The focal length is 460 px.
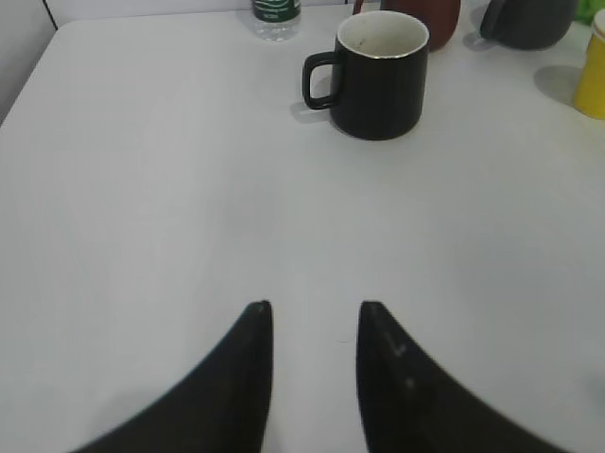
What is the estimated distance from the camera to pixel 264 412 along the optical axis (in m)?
0.107

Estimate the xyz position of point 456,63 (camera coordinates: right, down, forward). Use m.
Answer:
(0.172, -0.165, 0.525)

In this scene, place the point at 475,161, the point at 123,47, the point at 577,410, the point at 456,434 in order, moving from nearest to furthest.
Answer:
the point at 456,434
the point at 577,410
the point at 475,161
the point at 123,47

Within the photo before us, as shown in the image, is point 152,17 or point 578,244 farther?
point 152,17

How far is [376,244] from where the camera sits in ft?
1.177

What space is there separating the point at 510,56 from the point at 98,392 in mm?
522

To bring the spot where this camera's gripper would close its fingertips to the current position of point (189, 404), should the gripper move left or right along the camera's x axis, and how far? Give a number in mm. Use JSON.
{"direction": "left", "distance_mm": 20}

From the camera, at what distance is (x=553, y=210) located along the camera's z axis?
376mm

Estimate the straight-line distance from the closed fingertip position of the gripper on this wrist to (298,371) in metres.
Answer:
0.187

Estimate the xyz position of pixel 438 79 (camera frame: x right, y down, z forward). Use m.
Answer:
(0.146, -0.141, 0.505)

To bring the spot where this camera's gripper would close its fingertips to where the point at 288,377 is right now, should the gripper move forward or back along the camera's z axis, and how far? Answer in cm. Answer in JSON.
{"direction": "forward", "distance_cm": 17.2}

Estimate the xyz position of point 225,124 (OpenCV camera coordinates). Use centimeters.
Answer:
(-7.7, -8.6, 46.5)

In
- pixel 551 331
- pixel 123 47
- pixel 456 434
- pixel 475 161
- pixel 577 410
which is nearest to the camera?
pixel 456 434

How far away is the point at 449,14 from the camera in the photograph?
512 mm

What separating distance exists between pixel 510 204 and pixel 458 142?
8.2 cm

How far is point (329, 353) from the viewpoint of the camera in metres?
0.302

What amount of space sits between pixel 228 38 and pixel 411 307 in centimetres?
41.8

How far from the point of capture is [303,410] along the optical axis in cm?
27.9

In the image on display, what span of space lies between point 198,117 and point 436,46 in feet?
0.921

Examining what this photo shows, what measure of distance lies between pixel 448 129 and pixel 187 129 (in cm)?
25.5

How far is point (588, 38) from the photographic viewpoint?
55.3cm

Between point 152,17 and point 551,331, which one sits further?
point 152,17

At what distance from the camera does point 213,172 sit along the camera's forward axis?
0.419 meters

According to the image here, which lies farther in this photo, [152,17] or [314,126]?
[152,17]

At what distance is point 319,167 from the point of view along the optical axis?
0.419 metres

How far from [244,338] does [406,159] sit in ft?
1.156

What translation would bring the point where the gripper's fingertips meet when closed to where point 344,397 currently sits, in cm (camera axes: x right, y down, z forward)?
(2.3, 7.8, 16.3)
